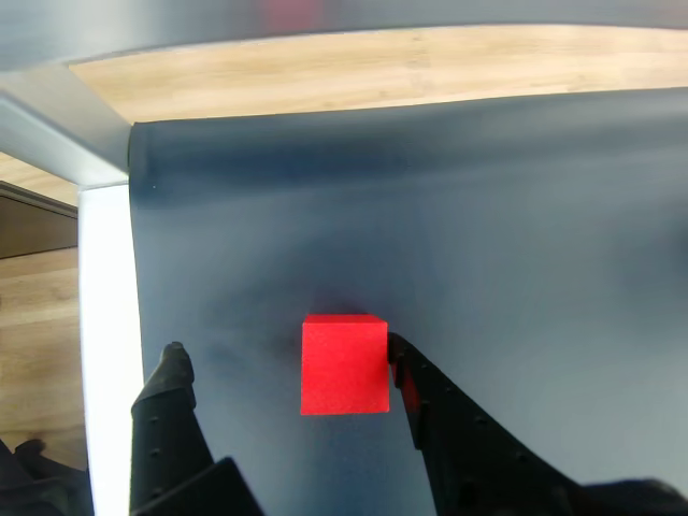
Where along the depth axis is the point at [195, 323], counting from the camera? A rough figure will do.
roughly 16 centimeters

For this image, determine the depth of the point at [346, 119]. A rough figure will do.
roughly 17 centimeters

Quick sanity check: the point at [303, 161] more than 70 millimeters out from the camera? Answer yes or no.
yes

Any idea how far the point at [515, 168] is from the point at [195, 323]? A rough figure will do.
roughly 23 centimeters

